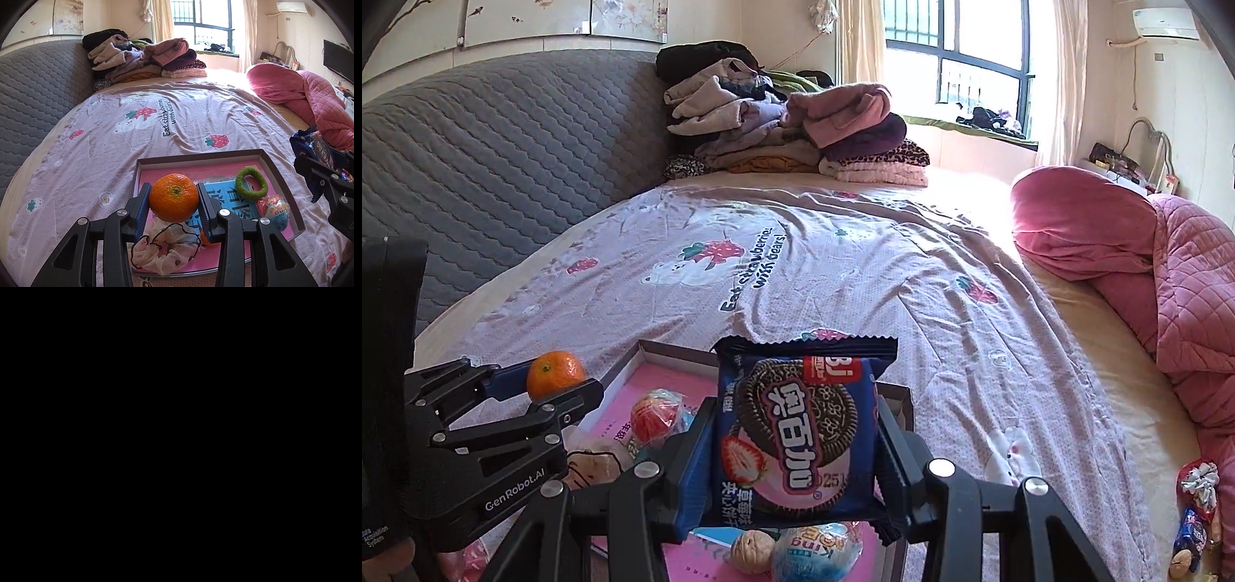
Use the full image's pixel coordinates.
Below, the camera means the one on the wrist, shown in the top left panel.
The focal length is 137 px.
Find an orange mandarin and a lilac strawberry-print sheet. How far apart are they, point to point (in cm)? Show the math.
Orange mandarin: pixel (174, 197), depth ≈ 9.3 cm
Lilac strawberry-print sheet: pixel (155, 123), depth ≈ 43.4 cm
Difference across the image ≈ 13.9 cm
Depth difference = 43.4 − 9.3 = 34.1 cm
Total distance = √(difference across the image² + depth difference²) = √(13.9² + 34.1²) = 36.8 cm
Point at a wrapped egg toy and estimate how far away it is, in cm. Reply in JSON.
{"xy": [275, 212], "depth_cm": 15.6}
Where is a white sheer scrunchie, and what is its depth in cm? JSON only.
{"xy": [165, 249], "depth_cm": 15.8}
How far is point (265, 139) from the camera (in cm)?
36.8
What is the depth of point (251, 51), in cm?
186.1
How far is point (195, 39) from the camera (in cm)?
233.9
